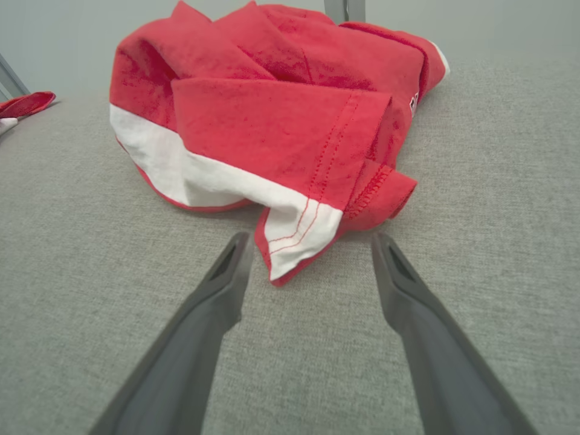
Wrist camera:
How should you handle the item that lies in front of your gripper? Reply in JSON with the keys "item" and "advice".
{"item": "crumpled red and white cloth", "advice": "Pinch a raised fold or a loose hem gently, then lift slowly so the fabric can unfold without snagging."}

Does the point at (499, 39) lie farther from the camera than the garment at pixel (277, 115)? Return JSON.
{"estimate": true}

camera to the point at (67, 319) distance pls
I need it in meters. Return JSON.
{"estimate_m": 0.162}

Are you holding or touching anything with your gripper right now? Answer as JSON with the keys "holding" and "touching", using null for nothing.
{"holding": null, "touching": null}

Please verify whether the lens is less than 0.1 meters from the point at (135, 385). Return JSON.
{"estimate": true}

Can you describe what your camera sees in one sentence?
A crumpled piece of red and white fabric lies on a grey surface beyond two open dark gripper fingers, with a bit more red and white material at the left edge.

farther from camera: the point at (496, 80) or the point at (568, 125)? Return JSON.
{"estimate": "point at (496, 80)"}

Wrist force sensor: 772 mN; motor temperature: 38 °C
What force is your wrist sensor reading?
772 mN

